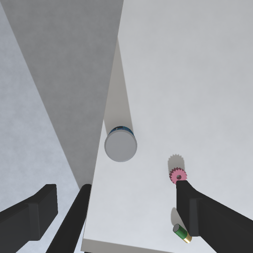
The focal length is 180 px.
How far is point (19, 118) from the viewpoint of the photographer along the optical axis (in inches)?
43.39

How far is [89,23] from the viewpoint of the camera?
106.5 cm

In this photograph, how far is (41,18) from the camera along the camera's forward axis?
1.058 metres

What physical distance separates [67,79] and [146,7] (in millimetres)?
722

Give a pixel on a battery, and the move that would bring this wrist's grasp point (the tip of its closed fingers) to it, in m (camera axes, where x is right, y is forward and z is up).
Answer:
[182,233], offset (0.165, 0.371, -0.244)

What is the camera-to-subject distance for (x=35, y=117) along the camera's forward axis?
1.103 meters

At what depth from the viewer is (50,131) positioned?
3.648ft

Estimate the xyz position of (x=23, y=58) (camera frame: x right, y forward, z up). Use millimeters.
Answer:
(-603, 1074, 399)

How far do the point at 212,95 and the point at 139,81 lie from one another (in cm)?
20.8

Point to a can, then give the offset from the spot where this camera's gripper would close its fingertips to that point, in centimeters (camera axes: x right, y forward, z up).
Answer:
[120, 144], offset (-0.5, 26.2, 1.6)

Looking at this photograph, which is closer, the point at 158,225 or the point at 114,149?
the point at 114,149

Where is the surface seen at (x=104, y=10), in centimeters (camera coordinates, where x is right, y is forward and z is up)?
(-12.9, 106.1, 67.0)

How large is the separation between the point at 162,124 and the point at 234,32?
317mm

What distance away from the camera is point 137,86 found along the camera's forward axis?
50.6 cm

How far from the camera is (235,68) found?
1.663ft

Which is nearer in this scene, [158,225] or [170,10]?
[170,10]

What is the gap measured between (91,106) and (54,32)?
0.477 meters

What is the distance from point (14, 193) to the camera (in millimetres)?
1139

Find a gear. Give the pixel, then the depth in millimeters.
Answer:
(177,173), 510 millimeters
